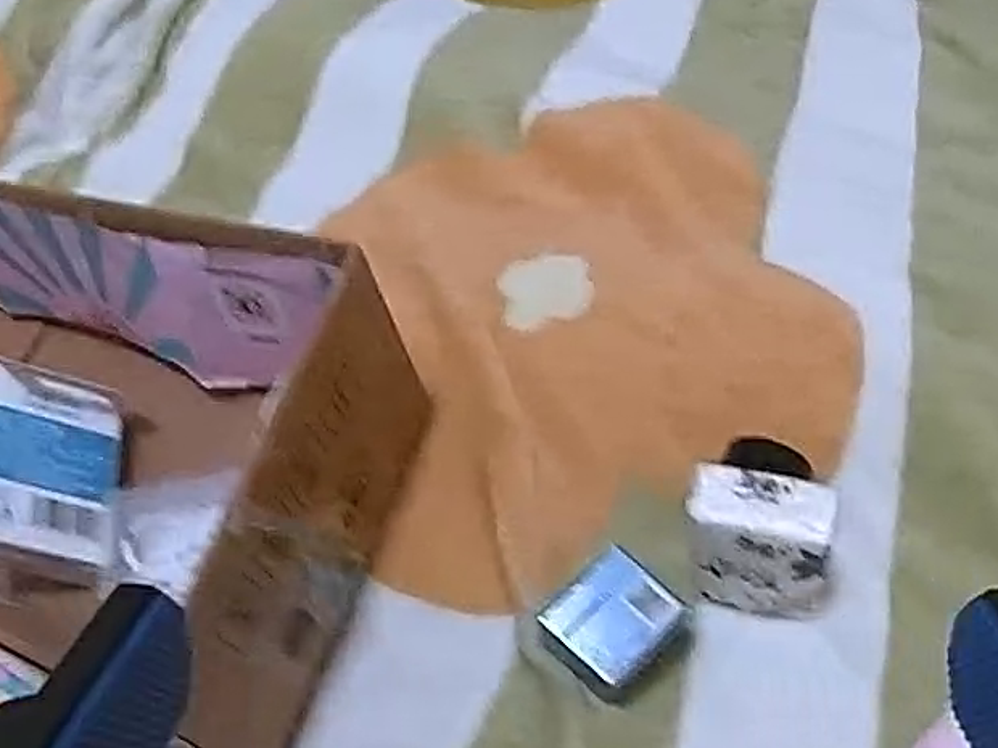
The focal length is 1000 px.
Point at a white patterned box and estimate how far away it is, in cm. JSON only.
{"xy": [763, 538], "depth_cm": 29.7}
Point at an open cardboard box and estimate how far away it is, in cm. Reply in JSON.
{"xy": [321, 457], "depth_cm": 31.5}
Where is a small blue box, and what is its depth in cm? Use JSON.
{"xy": [614, 621], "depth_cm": 31.0}
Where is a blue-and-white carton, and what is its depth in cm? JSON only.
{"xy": [39, 473], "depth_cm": 36.1}
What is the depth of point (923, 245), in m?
0.411
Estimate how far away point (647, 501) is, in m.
0.372
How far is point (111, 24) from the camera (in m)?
0.639
